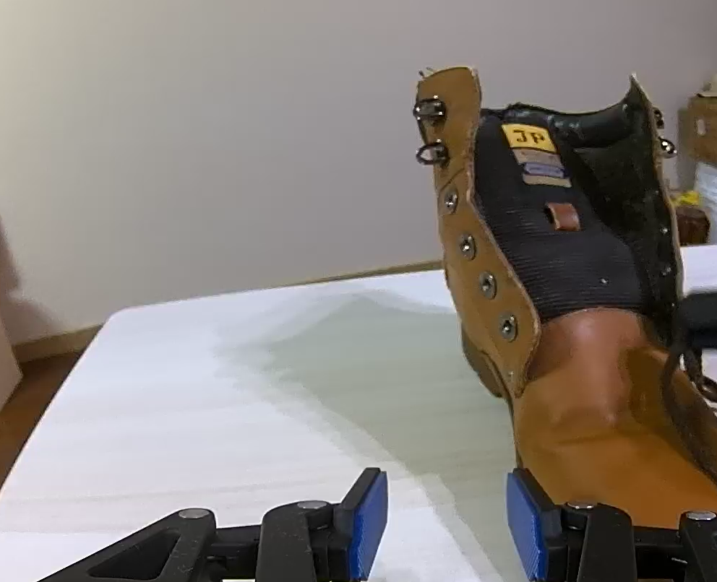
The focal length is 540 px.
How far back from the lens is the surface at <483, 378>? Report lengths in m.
0.32
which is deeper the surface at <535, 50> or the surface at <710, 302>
surface at <535, 50>
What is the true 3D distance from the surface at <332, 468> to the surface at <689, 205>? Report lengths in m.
1.86
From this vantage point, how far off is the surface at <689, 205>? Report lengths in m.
1.64
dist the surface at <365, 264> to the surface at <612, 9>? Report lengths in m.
1.30
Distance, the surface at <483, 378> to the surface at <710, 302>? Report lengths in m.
0.16
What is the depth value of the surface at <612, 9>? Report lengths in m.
1.57
